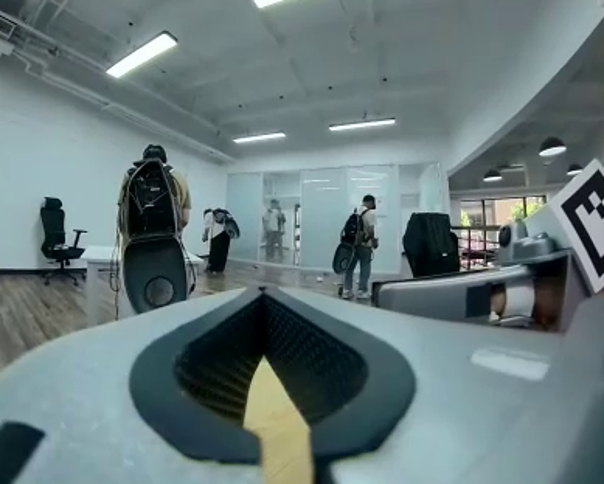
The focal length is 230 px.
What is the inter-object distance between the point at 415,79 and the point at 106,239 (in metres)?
5.764

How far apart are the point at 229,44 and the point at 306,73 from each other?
1.298m

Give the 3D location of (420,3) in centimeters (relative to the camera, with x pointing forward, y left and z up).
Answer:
(171.6, -152.5, 251.0)

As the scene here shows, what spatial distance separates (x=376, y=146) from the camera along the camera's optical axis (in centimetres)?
490.8

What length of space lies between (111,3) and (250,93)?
8.459 ft

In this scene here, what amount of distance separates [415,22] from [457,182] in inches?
130.49

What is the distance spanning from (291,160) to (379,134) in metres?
2.121

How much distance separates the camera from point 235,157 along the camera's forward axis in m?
5.520

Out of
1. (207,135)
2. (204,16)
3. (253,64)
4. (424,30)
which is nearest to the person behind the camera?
(204,16)

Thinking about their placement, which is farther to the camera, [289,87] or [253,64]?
[289,87]

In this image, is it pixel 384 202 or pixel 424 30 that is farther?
pixel 384 202

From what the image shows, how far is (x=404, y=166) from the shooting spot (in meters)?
4.819

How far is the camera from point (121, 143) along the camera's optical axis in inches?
117.89

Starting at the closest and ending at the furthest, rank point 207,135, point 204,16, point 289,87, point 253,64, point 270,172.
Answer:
1. point 204,16
2. point 253,64
3. point 289,87
4. point 207,135
5. point 270,172

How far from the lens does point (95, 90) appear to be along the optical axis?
6.919 feet

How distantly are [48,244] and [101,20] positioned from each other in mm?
3083

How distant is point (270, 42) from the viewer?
89.85 inches

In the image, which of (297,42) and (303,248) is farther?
(303,248)

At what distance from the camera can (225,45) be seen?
223.2 cm

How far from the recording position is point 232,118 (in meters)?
4.235

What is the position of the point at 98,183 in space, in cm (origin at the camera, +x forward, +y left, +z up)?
(277.4, 319.1, 75.5)

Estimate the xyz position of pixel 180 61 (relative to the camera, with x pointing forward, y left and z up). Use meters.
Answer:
(2.361, 1.668, 2.524)

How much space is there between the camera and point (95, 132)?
98.90 inches
